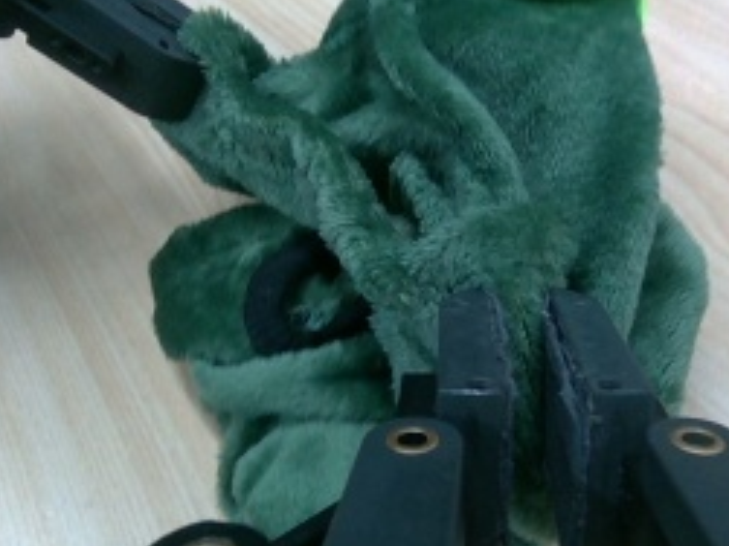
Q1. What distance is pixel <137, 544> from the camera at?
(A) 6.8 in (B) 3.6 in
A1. A

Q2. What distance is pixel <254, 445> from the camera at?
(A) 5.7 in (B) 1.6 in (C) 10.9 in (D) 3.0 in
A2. A

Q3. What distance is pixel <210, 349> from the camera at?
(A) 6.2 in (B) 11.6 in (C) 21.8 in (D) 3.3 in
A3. A

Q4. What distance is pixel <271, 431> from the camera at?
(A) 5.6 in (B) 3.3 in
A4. A

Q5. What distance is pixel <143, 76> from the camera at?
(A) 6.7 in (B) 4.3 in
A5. A

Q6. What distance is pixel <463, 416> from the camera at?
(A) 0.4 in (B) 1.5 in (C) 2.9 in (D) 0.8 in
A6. C

